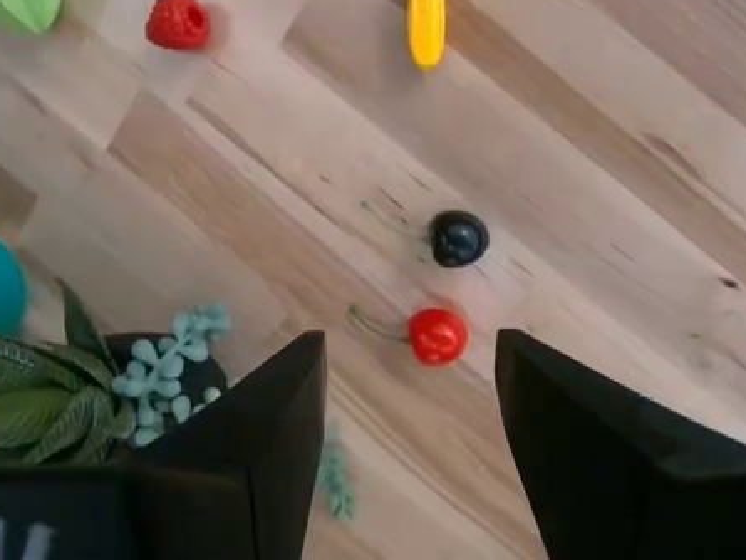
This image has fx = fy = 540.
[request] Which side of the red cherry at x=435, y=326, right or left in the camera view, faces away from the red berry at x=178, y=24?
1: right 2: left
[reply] 1: right
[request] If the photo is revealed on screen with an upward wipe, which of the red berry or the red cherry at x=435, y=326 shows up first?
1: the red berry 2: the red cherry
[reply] 2: the red cherry
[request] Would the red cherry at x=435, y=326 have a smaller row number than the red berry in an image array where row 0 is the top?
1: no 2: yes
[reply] 1: no
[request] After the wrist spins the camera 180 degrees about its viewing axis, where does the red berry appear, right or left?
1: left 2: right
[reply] 2: right
